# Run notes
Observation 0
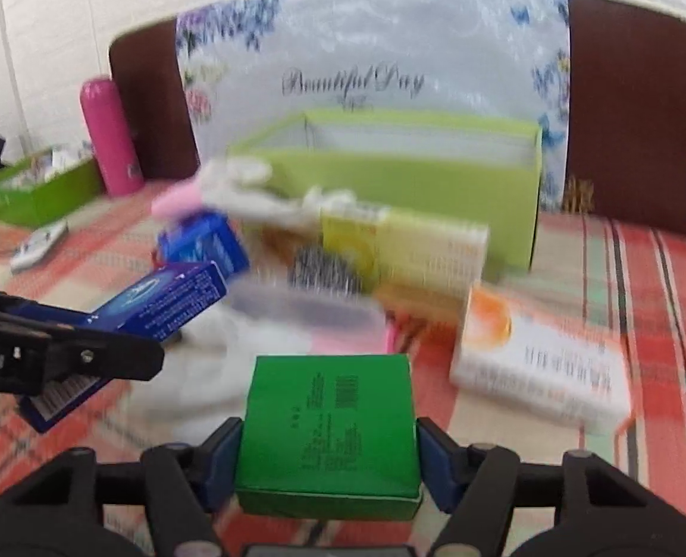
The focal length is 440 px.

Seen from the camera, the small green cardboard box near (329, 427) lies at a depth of 12.4cm.
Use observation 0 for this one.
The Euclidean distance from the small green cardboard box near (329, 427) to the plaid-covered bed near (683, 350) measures 28.3cm.
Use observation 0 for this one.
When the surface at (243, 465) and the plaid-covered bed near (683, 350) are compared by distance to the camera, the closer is the surface at (243, 465).
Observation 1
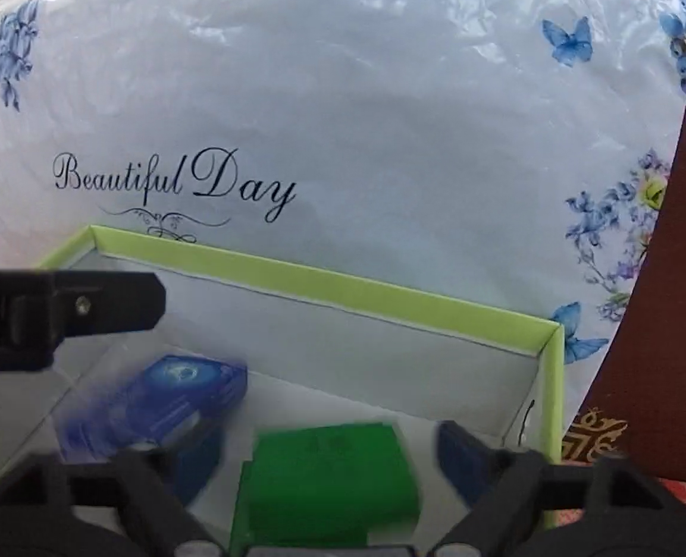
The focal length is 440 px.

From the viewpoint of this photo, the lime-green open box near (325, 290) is 20.6cm away.
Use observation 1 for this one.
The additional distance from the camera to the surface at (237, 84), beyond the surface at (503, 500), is 10.3cm.
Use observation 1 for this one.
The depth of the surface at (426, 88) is 15.0cm.
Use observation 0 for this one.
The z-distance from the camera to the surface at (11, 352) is 8.6cm.
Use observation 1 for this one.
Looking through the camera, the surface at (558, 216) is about 15.8cm away.
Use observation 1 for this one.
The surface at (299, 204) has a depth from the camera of 19.4cm.
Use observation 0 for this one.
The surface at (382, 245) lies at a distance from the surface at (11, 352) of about 24.6cm.
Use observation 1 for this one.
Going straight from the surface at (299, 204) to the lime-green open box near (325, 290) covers 4.2cm.
